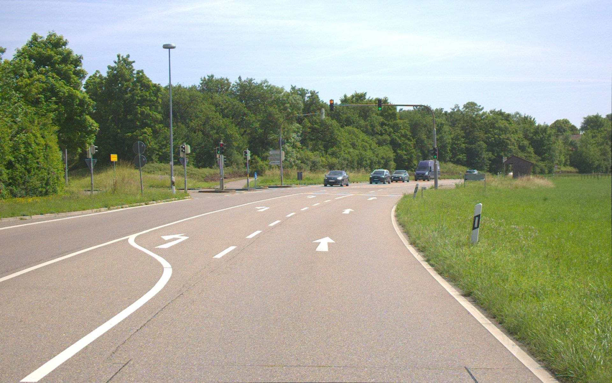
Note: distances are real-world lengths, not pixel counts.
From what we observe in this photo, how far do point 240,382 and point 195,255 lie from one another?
39.2 feet

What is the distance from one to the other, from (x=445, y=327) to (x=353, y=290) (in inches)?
141

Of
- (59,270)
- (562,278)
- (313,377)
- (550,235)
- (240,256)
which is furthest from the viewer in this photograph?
(550,235)

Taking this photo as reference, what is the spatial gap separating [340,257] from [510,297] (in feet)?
26.3

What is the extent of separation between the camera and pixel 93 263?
1784cm

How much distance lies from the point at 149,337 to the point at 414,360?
253 cm

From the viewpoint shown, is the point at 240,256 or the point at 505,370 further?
the point at 240,256

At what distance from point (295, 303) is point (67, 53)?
55774 mm

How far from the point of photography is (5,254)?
63.8 ft

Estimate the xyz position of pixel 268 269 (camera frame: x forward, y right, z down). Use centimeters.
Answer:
(1745, -56, 130)

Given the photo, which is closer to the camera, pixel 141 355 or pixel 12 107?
pixel 141 355

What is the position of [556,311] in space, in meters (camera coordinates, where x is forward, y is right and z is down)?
(10.47, 2.42, 1.17)

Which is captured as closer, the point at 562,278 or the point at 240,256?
the point at 562,278

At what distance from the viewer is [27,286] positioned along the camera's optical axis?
14245mm

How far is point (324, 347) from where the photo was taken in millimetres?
9686

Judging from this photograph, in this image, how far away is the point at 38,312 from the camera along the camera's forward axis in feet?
38.4

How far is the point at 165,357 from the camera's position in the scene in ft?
29.7

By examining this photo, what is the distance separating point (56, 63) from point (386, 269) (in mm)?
51212

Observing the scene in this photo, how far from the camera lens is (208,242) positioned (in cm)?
2383

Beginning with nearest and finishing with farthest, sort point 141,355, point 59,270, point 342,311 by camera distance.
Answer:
point 141,355 < point 342,311 < point 59,270

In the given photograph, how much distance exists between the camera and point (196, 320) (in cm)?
1132

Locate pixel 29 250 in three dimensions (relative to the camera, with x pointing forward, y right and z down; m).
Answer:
(20.47, -5.15, 1.17)

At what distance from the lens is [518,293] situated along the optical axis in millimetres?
12243
